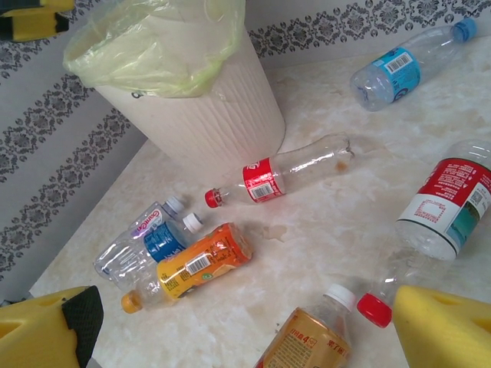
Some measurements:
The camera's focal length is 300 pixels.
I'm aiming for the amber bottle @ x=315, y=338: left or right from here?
right
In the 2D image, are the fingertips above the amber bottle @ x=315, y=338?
yes
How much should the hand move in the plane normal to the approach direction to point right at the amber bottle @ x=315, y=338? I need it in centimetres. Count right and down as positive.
(6.4, 17.3)
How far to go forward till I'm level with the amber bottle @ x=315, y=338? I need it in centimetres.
11.9
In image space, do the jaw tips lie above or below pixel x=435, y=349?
above
